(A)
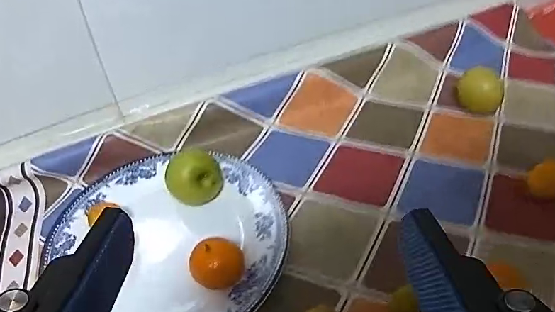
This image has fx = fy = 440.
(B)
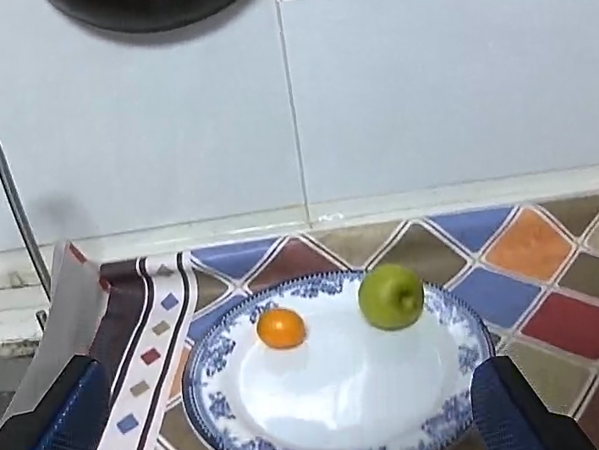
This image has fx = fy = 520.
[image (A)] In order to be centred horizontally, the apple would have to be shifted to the right.
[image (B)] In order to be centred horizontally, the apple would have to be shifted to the left.
